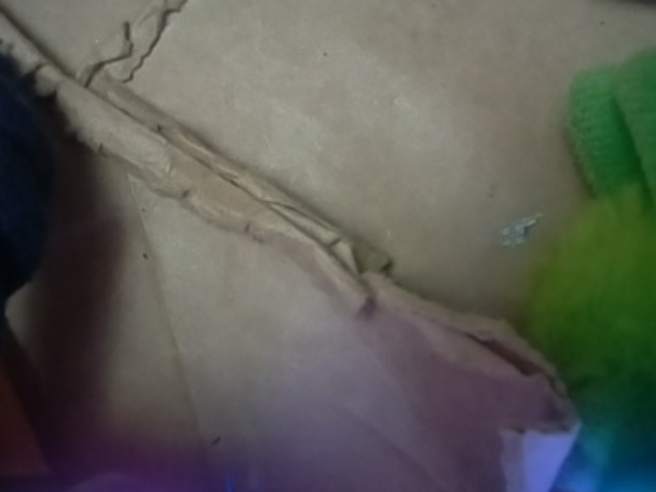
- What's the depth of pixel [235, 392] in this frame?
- 9 cm.
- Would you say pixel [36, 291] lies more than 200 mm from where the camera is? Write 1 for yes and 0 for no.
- 0
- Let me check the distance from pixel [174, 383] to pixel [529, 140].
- 7 cm.
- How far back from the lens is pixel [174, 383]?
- 10 cm.
